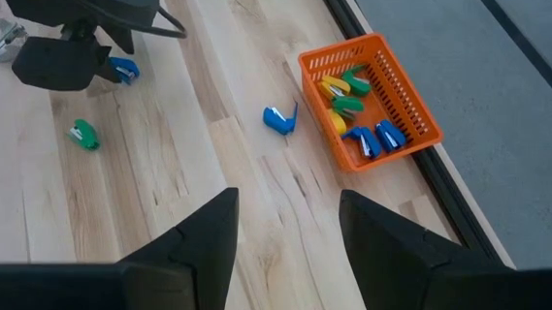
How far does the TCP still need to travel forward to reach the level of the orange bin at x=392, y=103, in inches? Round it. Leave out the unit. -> 11
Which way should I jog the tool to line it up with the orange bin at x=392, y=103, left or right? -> right
